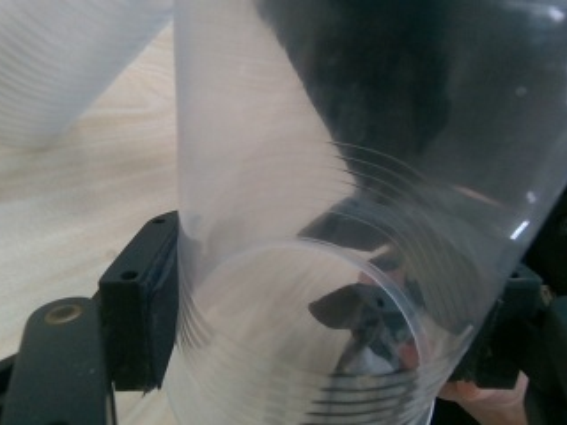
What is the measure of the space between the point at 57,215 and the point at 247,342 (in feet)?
0.45

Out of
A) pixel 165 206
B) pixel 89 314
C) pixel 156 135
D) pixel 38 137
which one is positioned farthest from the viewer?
pixel 156 135

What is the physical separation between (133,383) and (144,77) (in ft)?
0.78

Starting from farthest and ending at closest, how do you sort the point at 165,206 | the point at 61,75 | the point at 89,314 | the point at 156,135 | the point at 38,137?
the point at 156,135 → the point at 165,206 → the point at 38,137 → the point at 61,75 → the point at 89,314

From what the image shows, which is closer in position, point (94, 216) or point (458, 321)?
point (458, 321)

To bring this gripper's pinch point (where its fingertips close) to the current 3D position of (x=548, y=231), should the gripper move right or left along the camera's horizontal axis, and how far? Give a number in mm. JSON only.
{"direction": "right", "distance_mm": 110}

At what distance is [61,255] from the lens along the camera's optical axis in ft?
0.54

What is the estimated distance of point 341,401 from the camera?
0.07 metres

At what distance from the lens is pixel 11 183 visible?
0.519 ft

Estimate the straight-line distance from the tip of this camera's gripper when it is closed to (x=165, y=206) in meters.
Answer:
0.14

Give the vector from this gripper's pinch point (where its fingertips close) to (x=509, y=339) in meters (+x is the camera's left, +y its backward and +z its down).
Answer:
(-0.040, 0.038, 0.017)

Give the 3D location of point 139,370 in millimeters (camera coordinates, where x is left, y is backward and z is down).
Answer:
(27, -69, 29)

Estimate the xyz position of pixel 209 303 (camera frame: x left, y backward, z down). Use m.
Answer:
(0.014, -0.075, 0.018)

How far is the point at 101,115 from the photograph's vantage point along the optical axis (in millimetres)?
215

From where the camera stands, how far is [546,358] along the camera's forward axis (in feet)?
0.22

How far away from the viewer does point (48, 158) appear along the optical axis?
0.581 ft

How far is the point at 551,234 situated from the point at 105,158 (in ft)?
0.71

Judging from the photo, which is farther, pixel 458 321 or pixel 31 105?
pixel 31 105

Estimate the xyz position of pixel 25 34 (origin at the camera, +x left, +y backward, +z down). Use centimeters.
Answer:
(8.8, -12.6, -6.1)

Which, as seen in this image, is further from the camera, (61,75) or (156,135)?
(156,135)

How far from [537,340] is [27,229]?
6.94 inches

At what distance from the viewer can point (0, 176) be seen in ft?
0.51

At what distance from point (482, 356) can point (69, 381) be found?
0.07 meters

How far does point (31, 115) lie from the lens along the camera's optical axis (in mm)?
154

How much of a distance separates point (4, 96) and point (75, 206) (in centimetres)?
5.6

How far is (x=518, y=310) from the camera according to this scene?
0.240ft

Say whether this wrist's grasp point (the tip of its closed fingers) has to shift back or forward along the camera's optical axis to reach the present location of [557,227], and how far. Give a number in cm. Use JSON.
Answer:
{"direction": "forward", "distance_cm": 5.3}
